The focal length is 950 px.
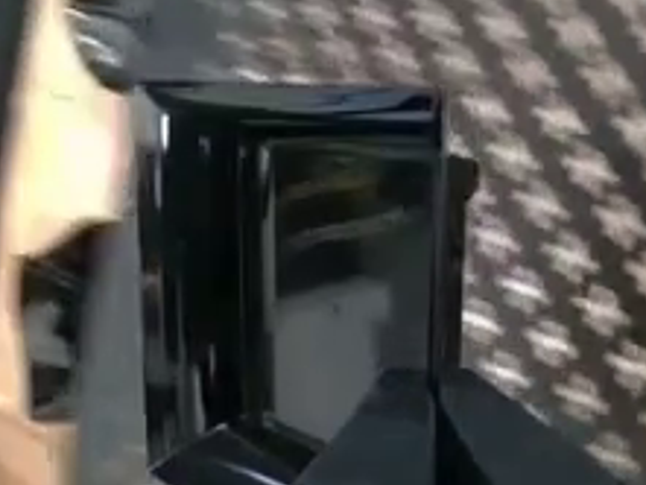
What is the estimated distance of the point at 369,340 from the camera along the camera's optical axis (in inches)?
5.21

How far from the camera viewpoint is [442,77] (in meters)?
0.194

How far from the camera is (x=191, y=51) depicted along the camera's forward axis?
245 mm

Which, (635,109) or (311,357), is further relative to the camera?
(635,109)

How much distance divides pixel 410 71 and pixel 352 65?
17 mm

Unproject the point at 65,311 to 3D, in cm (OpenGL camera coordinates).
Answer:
(-13.6, -3.6, -50.8)

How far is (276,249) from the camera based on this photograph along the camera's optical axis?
0.139 m

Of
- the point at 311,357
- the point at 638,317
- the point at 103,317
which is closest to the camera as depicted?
the point at 311,357

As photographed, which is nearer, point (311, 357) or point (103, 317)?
point (311, 357)

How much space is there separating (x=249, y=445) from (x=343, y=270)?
0.031 m

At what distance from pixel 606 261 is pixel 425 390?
0.081 m

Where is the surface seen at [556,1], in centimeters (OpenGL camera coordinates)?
(4.4, 4.6, -17.8)

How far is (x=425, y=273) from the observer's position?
12.5 cm

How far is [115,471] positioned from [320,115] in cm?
14.9

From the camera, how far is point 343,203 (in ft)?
0.433

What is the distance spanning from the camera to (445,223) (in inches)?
4.72

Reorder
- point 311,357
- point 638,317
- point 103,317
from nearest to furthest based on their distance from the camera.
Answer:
point 311,357, point 638,317, point 103,317

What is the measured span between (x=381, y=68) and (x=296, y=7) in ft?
0.109

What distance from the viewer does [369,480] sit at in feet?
0.247

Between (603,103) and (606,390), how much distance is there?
51mm

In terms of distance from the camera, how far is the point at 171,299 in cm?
14.1

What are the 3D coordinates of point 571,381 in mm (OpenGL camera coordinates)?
(45, -25, -170)
